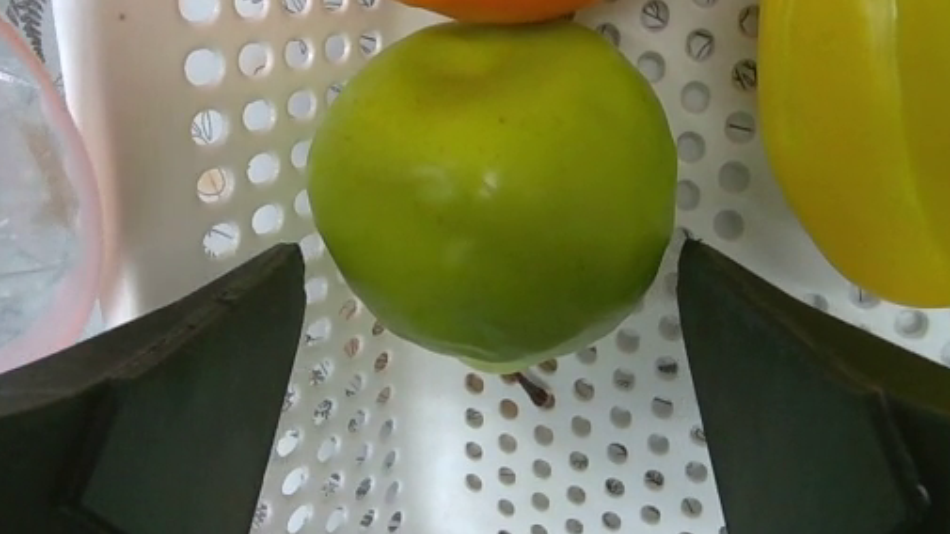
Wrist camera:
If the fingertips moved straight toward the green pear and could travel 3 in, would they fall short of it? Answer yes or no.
No.

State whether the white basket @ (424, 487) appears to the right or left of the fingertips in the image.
left

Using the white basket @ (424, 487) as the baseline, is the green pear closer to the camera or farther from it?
closer

